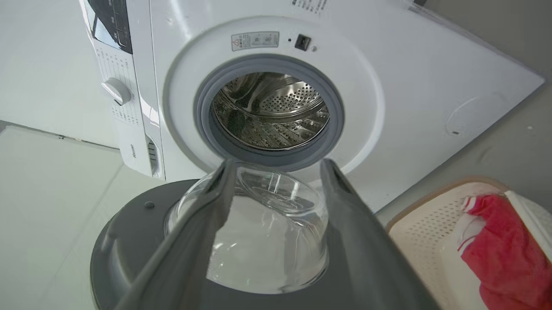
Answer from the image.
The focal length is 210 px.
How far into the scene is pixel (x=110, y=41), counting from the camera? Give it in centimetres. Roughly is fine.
Pixel (x=110, y=41) is at a depth of 38 cm.

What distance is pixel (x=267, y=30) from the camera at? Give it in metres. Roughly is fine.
From where the picture was taken, pixel (x=267, y=30) is about 0.35 m away.

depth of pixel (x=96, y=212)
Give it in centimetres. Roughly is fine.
Seen from the camera, pixel (x=96, y=212) lies at a depth of 131 cm.

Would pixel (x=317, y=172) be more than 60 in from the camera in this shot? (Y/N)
N.

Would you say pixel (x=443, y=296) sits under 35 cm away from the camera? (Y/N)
N.

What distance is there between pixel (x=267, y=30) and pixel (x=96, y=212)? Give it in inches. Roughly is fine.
The 3D distance between pixel (x=267, y=30) and pixel (x=96, y=212) comes to 62 in.

